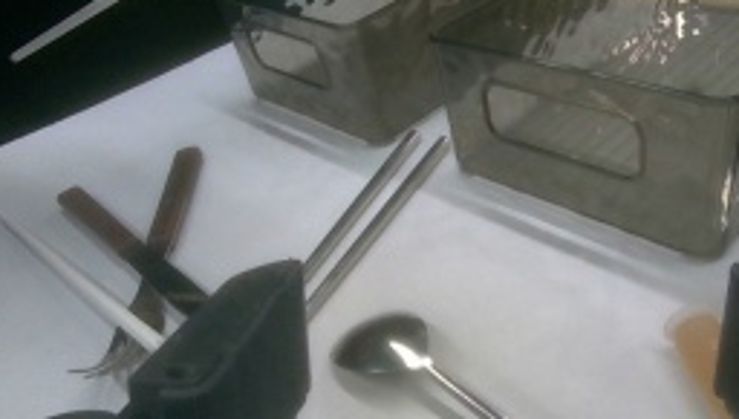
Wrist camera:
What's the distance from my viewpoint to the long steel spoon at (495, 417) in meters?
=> About 0.215 m.
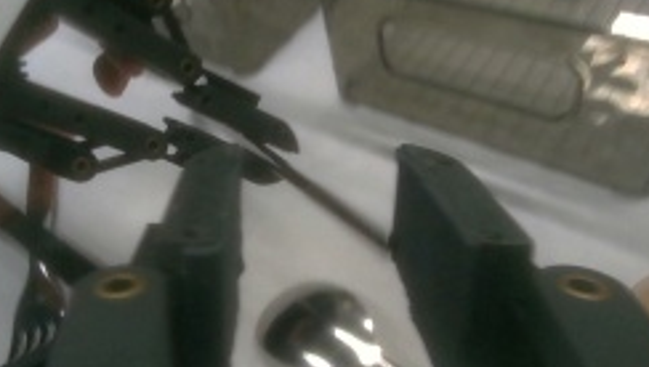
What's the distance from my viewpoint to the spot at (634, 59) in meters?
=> About 0.197 m.
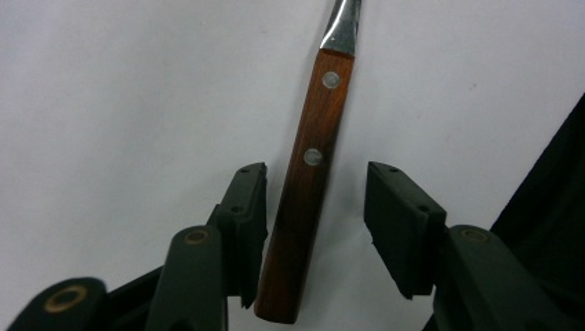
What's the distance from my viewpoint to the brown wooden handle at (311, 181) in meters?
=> About 0.097 m.
